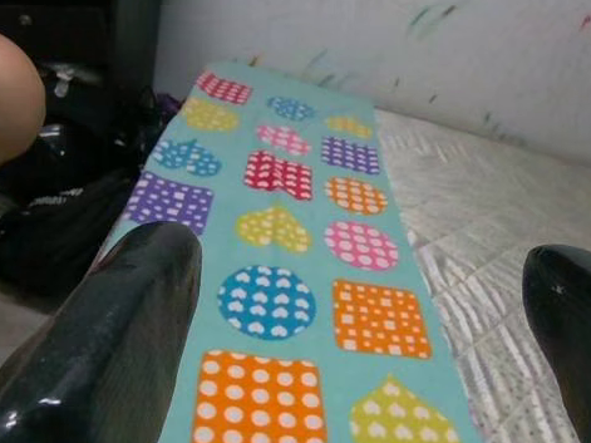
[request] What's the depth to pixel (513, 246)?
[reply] Roughly 0.976 meters from the viewpoint.
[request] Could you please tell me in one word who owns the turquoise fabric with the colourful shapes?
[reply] Unknown
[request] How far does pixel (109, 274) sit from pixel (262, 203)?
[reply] About 0.797 meters, straight-line.
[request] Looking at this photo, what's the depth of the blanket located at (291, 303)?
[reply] Maybe 0.689 meters.
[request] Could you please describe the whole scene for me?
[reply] A long turquoise fabric printed with colourful hearts, circles and squares lies beside a pale quilted surface. Behind them is a light wall with coloured scribbles, and some dark items sit on the left. Dark, glossy gripper fingers show at both sides of the view.
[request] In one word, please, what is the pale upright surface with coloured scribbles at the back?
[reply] Wall
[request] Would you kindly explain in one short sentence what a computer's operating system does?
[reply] It manages the computer's hardware and lets other programs run.
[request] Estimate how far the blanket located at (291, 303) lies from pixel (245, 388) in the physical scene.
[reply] That's roughly 0.158 meters.
